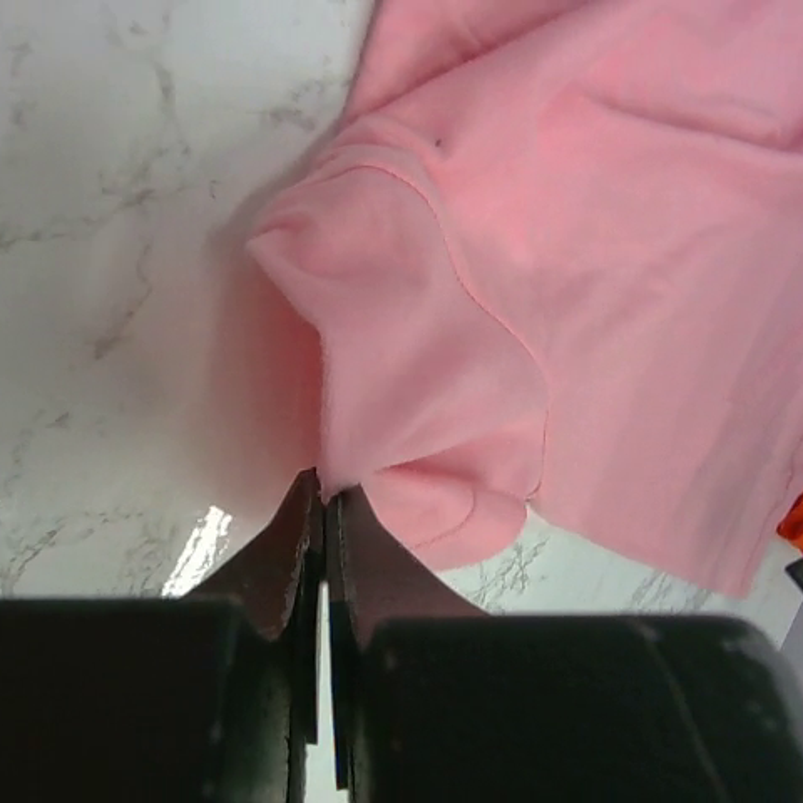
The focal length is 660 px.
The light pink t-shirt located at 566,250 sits 25.0 cm from the camera.
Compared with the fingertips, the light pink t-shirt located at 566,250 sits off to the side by 9.1 cm to the right.
